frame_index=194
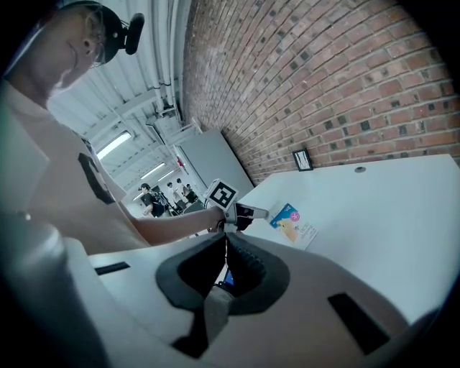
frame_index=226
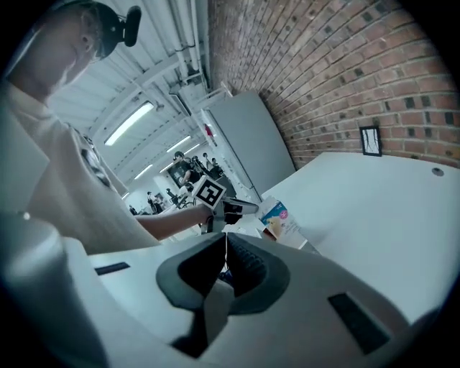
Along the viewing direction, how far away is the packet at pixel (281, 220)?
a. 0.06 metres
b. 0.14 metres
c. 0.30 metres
c
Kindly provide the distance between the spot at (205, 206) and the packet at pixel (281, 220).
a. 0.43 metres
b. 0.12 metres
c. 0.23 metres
c
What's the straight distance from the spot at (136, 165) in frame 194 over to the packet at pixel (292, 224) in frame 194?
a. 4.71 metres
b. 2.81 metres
a
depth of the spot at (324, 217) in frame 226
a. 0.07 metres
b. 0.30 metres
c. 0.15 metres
b
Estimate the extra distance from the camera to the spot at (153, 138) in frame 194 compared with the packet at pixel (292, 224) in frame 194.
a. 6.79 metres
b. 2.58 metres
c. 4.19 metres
b
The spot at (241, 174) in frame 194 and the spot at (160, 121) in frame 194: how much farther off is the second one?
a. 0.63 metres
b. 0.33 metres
a
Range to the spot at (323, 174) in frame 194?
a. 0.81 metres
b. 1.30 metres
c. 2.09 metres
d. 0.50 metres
d
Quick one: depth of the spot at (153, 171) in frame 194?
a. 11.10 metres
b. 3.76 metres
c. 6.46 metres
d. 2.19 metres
b
